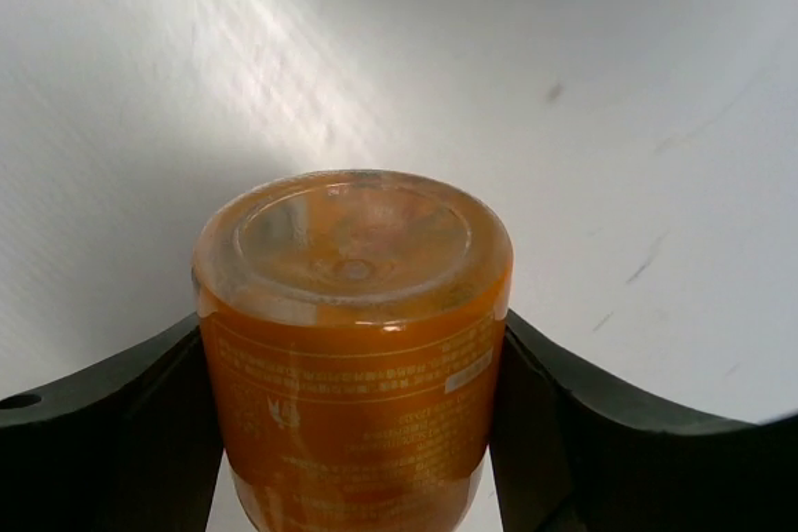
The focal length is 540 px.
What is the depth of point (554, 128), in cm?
26.6
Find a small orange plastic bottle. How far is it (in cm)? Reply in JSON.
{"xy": [356, 361], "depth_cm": 8.6}
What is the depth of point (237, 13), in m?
0.216
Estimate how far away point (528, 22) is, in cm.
25.1
